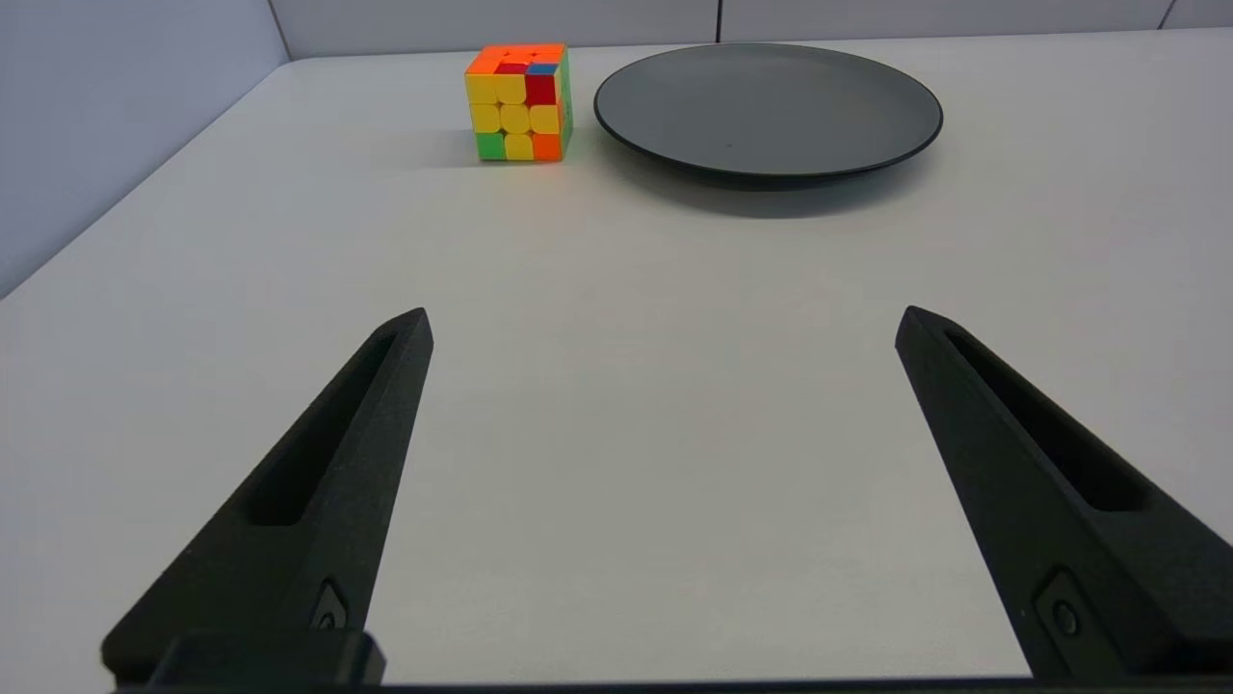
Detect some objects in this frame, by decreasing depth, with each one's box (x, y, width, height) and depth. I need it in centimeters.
- gray plate: [594, 43, 348, 138], 43.8 cm
- rubik's cube: [465, 43, 107, 118], 37.8 cm

